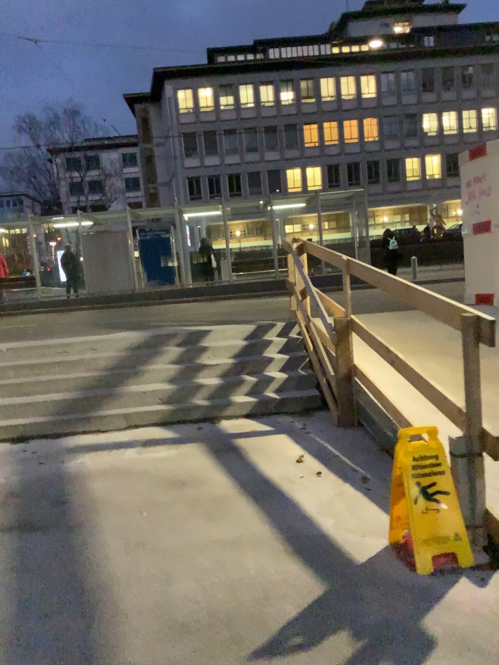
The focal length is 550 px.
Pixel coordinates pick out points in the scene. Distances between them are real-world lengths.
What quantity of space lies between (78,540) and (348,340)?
2756 mm

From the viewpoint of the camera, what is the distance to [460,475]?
266cm

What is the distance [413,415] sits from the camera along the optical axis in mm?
4066

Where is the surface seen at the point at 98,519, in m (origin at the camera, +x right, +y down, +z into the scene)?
(-0.93, 1.20, 3.41)

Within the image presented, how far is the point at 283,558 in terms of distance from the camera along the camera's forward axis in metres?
2.73

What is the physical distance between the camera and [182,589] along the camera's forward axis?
8.27 feet

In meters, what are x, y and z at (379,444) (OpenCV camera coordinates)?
(1.02, 0.93, 4.30)

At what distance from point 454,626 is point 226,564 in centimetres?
109

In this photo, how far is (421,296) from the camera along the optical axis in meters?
3.16

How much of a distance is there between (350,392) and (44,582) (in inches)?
117

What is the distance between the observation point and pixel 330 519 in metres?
3.13

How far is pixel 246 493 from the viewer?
3.64 metres

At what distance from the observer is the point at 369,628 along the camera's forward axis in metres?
2.11

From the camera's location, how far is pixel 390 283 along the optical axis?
11.6 feet

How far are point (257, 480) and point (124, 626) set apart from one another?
1.69 m

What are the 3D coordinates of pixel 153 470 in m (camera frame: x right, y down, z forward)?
(-0.74, 1.12, 4.27)

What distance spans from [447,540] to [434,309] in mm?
1152
